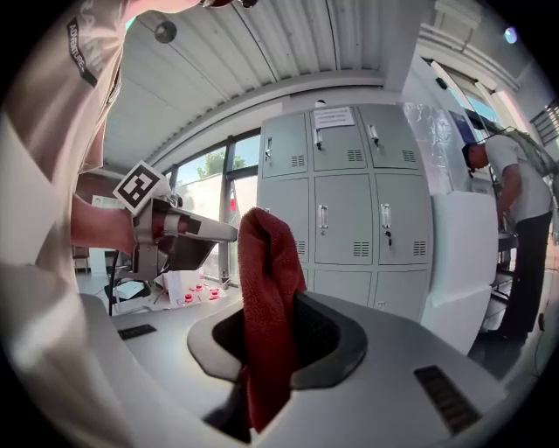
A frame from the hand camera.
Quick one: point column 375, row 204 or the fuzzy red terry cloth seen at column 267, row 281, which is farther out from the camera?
Point column 375, row 204
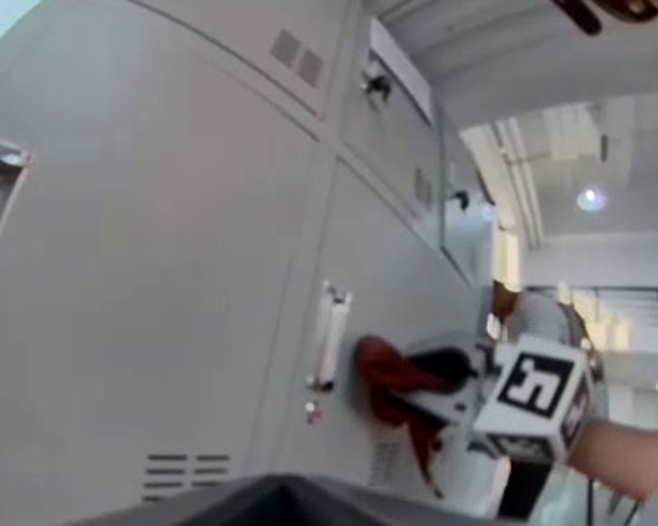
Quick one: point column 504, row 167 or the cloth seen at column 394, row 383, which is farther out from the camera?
Point column 504, row 167
